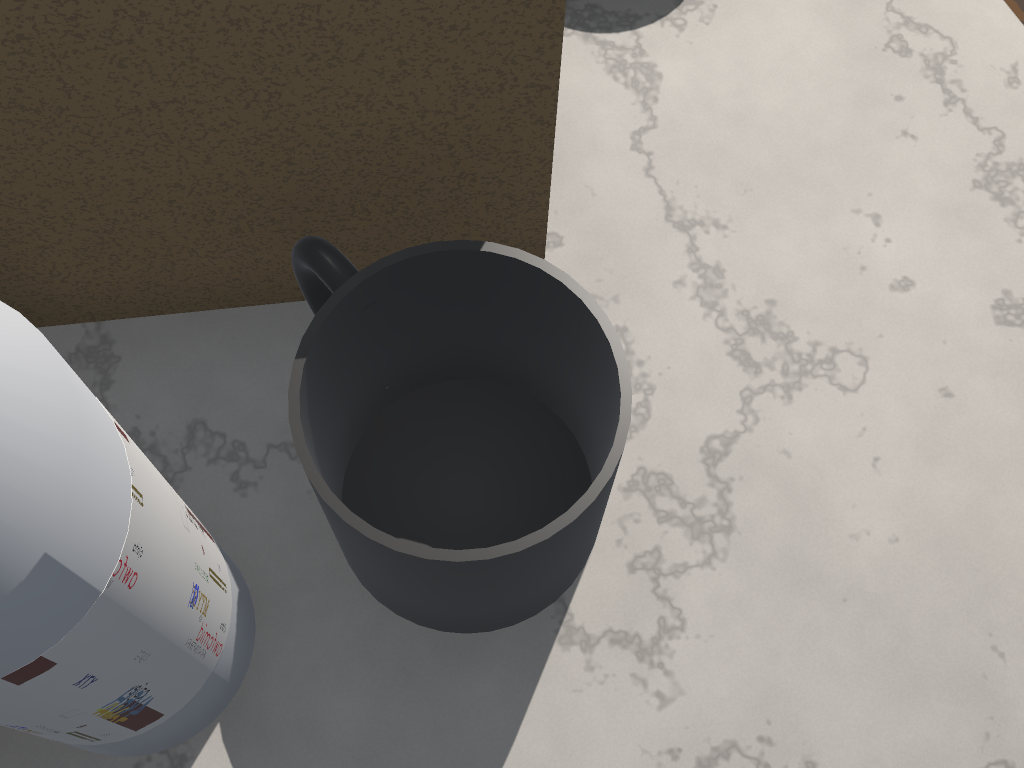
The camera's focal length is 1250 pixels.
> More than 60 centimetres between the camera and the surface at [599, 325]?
Nope.
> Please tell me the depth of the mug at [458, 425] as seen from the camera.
43.0 centimetres.
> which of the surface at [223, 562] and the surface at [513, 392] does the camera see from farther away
The surface at [513, 392].
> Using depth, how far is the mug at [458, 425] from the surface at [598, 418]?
6.6 centimetres.
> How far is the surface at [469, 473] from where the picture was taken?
42.4 centimetres.
